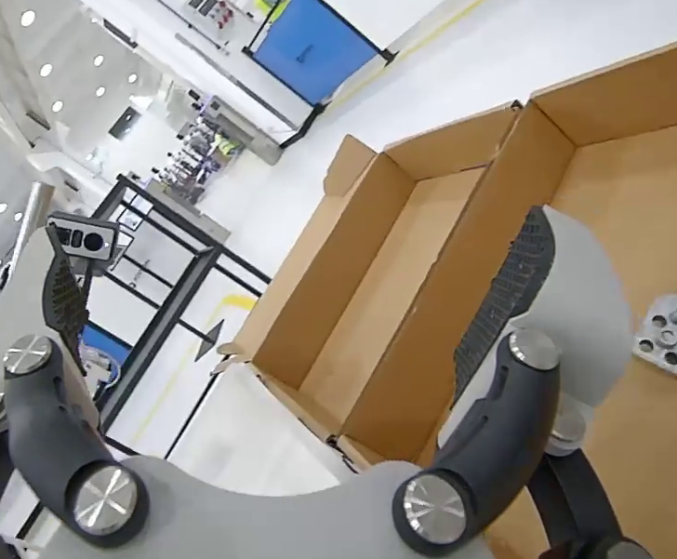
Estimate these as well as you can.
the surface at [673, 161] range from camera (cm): 30.7
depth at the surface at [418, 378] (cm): 36.5
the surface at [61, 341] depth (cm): 8.6
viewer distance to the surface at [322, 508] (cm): 6.9
